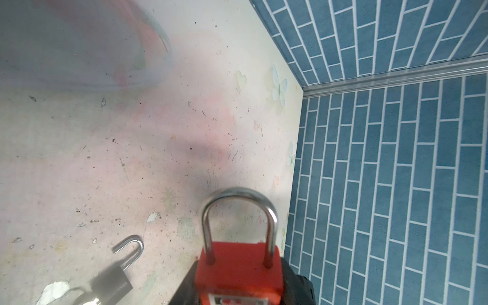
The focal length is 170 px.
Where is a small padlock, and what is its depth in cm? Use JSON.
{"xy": [110, 284], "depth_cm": 19.4}
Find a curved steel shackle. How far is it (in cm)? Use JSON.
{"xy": [134, 238], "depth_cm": 21.1}
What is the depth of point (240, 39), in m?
0.34
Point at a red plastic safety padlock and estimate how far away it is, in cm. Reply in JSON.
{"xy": [234, 277], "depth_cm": 7.5}
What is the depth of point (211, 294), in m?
0.07
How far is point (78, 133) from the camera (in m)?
0.16
